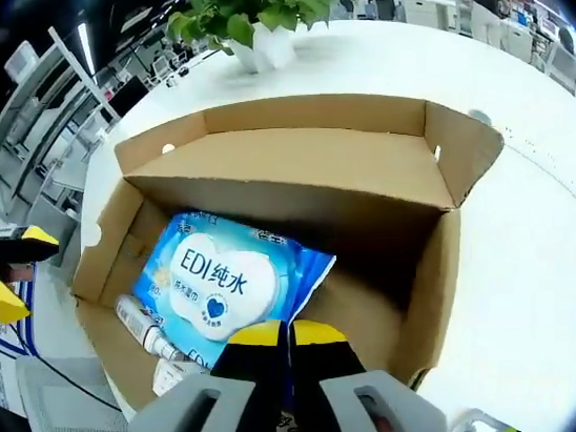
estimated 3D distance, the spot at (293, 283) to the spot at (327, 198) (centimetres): 5.7
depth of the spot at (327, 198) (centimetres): 10.6
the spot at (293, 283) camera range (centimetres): 13.0
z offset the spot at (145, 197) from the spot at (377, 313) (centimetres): 8.8
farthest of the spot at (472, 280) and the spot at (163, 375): spot at (472, 280)
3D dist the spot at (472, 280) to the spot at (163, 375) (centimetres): 22.9
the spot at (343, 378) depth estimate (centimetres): 5.7
